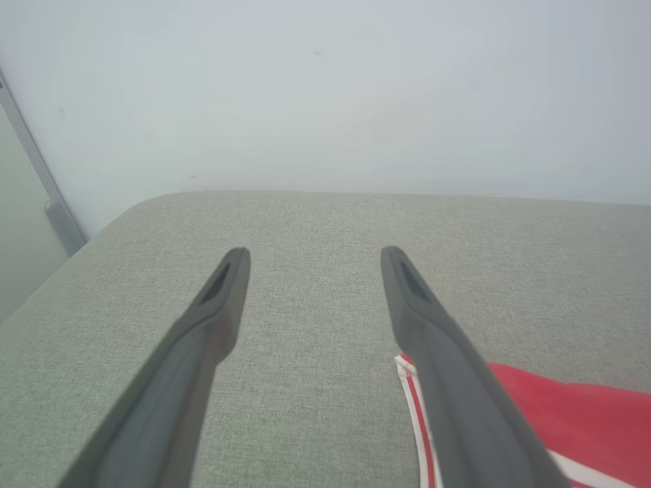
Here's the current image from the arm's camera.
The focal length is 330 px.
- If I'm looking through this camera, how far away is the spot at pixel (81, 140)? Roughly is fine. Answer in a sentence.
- The spot at pixel (81, 140) lies at roughly 27 in from the camera.
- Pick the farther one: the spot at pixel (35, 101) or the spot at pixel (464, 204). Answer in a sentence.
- Comparing the spot at pixel (464, 204) and the spot at pixel (35, 101), the more distant object is the spot at pixel (35, 101).
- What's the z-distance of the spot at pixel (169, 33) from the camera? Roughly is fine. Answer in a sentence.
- The range from the camera to the spot at pixel (169, 33) is 21 in.
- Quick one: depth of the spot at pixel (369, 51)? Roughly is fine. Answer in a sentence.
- The camera sees the spot at pixel (369, 51) at a depth of 21 in.
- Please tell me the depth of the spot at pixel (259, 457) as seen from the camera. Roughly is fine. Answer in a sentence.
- The distance from the camera to the spot at pixel (259, 457) is 8 in.
